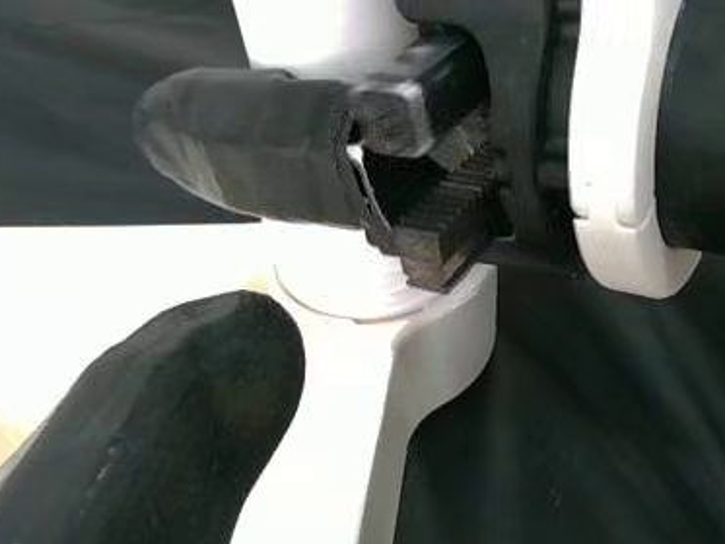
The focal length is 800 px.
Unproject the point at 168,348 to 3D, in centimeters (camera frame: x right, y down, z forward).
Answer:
(-1.8, 0.7, 8.0)

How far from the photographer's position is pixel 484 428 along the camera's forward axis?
20.1cm

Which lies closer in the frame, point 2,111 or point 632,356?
point 632,356

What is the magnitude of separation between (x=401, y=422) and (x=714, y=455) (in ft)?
0.25

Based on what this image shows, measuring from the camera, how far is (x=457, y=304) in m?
0.19

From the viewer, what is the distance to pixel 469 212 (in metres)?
0.12

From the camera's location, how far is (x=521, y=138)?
0.365ft

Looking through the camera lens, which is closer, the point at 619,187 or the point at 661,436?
the point at 619,187

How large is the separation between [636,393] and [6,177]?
219 mm

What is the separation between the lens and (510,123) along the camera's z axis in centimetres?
11.2

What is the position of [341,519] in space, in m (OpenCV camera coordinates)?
(-0.004, 0.049, 0.159)

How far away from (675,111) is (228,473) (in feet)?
0.23

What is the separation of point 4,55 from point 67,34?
26 millimetres

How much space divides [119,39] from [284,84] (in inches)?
9.76

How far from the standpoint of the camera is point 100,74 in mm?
328

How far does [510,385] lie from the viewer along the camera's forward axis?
0.21 metres

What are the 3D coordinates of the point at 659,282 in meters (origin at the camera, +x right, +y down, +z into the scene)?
(0.044, 0.002, 0.113)

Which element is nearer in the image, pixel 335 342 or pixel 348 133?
pixel 348 133

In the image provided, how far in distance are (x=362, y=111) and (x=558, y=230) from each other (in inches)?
1.31

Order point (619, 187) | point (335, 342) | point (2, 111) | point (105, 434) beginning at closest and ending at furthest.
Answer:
point (105, 434) → point (619, 187) → point (335, 342) → point (2, 111)

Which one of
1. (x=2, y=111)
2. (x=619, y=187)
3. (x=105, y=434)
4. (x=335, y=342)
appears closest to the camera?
(x=105, y=434)

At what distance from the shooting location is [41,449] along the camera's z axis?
6.8 centimetres

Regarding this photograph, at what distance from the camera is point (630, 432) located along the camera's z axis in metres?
0.19
